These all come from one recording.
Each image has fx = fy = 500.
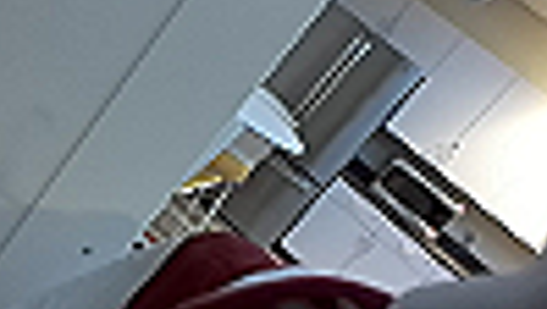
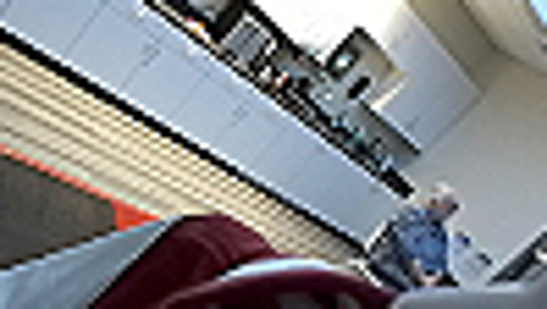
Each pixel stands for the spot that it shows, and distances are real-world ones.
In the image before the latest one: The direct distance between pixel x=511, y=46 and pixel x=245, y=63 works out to 4.13 metres.
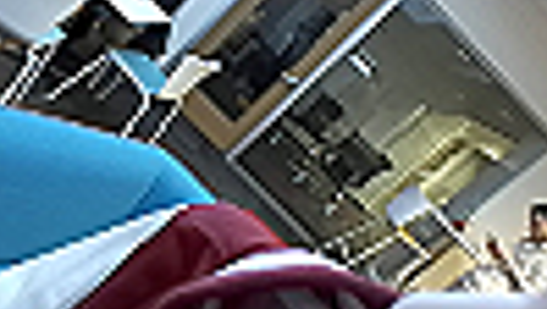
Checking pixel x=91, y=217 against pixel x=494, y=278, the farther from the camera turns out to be pixel x=494, y=278.
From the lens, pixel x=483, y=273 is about 3.40 metres away.
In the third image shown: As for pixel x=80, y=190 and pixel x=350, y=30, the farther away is pixel x=350, y=30.
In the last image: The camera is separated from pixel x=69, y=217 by 1.02 metres.
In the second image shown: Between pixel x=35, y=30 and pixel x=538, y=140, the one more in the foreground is pixel x=35, y=30.
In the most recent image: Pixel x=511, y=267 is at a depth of 3.35 metres.
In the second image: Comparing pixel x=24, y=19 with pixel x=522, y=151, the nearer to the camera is pixel x=24, y=19.
